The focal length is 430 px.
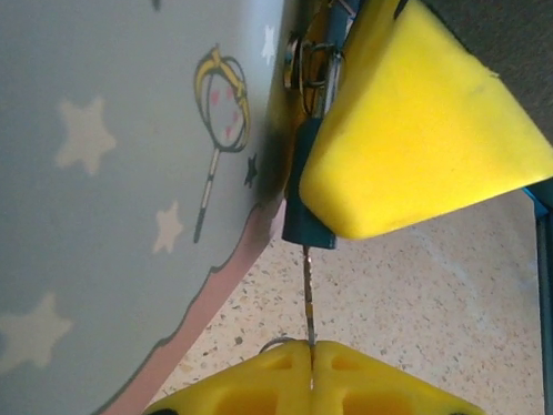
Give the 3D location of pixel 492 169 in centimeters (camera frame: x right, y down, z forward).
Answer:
(3.6, -0.6, 6.9)

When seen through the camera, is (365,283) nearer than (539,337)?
Yes

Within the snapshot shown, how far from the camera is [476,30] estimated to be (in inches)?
2.53

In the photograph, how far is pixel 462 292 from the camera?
1.060ft

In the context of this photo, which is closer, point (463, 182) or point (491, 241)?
point (463, 182)

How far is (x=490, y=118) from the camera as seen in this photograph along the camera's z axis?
67 millimetres

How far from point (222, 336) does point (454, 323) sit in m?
0.182

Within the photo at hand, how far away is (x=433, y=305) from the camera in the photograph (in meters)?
0.288

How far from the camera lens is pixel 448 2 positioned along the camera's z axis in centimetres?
6.4

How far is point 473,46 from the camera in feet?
0.213

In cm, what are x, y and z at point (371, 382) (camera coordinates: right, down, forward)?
(1.6, 3.0, 7.2)

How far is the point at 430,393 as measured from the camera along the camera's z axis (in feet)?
0.222

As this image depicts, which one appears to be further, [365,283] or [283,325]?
[365,283]

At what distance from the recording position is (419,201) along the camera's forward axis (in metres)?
0.074

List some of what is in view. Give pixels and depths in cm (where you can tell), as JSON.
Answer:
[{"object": "small dark bluish padlock", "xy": [309, 232], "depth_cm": 8.4}, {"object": "thin dark metal key", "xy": [307, 296]}]

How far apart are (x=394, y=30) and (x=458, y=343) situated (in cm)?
26.1

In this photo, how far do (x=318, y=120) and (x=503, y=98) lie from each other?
0.111 feet

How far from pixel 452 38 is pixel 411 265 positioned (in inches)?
10.16
